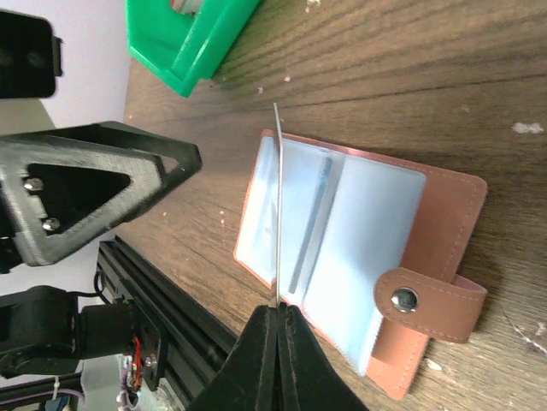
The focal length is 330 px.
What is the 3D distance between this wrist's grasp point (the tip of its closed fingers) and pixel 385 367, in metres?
0.092

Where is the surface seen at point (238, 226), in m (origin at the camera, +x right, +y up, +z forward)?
(-0.027, -0.017, 0.277)

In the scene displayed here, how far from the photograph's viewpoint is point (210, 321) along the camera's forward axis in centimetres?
30.6

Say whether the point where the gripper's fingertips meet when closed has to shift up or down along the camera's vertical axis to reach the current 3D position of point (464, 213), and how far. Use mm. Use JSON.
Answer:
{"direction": "up", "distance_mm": 31}

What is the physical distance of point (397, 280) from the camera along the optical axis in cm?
12.8

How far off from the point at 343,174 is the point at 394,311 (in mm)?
80

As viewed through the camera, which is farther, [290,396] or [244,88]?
[244,88]

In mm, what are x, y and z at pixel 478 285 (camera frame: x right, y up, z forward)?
(82, -32, 131)

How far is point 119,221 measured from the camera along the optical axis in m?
0.168

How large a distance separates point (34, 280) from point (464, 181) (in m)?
0.733

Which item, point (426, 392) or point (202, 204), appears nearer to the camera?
point (426, 392)

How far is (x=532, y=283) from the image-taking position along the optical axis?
12.0 centimetres

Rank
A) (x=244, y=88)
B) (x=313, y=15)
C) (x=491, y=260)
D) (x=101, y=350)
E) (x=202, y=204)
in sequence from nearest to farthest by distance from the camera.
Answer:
(x=491, y=260) → (x=313, y=15) → (x=244, y=88) → (x=202, y=204) → (x=101, y=350)

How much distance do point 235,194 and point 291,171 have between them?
84mm

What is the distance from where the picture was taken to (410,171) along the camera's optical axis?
0.491 feet

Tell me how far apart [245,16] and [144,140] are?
0.501ft

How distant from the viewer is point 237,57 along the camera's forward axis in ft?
1.000

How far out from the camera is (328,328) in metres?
0.178

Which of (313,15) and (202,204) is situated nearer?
(313,15)

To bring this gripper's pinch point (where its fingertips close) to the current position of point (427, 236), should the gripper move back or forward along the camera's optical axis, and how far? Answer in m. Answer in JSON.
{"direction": "forward", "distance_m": 0.054}

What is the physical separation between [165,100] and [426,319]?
0.419 metres

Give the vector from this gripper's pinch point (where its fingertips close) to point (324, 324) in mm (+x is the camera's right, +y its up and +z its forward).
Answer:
(27, -30, 85)

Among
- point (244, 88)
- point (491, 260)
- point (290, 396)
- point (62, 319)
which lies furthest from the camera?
point (62, 319)

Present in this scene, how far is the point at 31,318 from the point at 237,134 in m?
0.287

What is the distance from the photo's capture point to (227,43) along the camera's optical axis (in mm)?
293

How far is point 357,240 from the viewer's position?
17.0 cm

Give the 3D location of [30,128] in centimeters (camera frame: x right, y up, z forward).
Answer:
(-12.8, 4.1, 17.5)
